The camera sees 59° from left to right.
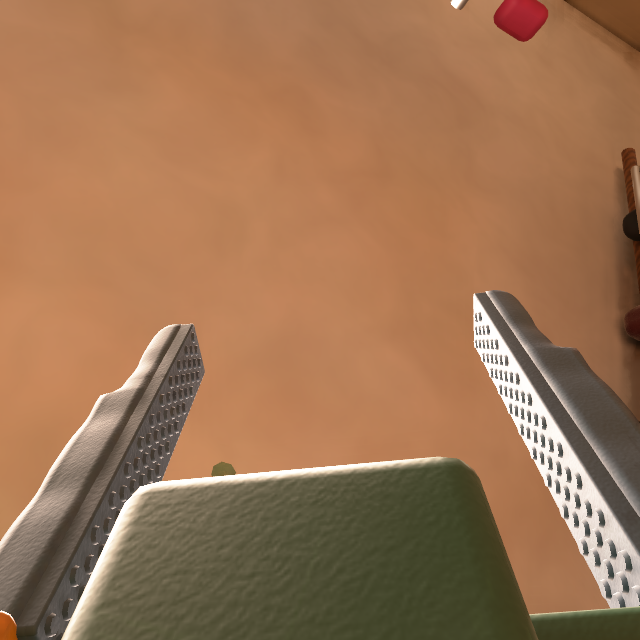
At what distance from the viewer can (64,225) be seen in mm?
1593

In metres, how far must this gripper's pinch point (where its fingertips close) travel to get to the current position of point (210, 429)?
1.412

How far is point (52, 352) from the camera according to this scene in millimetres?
1432

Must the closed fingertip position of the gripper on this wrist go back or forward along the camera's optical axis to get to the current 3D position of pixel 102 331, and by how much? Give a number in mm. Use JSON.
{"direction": "forward", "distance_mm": 1340}

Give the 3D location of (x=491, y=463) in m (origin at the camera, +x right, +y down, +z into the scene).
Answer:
(0.563, 0.471, 1.869)

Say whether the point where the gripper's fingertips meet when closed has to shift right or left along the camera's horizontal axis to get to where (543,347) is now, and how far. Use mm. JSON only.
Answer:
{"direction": "right", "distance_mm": 46}

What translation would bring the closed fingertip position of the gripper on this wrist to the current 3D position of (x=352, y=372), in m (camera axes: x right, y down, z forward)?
(0.098, 0.161, 1.623)

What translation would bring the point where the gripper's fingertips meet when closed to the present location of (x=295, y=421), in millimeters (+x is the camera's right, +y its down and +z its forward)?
(-75, 287, 1466)

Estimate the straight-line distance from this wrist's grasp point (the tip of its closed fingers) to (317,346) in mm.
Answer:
1611

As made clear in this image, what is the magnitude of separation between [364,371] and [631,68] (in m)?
3.326

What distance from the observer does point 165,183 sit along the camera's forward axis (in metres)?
1.800

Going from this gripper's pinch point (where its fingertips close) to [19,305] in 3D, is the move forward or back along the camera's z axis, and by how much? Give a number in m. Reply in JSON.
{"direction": "forward", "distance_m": 1.278}

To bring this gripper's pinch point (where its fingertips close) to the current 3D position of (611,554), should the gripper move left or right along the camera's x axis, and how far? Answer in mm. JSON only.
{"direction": "right", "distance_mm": 38}

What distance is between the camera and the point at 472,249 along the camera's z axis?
7.534ft

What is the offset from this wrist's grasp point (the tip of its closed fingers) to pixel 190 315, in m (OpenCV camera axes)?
(-0.377, -0.017, 1.470)

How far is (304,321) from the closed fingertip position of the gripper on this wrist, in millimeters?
1630

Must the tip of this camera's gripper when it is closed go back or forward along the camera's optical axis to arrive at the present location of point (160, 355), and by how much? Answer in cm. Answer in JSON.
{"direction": "back", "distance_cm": 2.0}

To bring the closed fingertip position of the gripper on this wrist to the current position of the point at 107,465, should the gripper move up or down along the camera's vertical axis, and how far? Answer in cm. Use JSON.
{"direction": "down", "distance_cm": 2.4}

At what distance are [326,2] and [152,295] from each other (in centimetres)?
178.2

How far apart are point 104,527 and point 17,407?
1.427 m
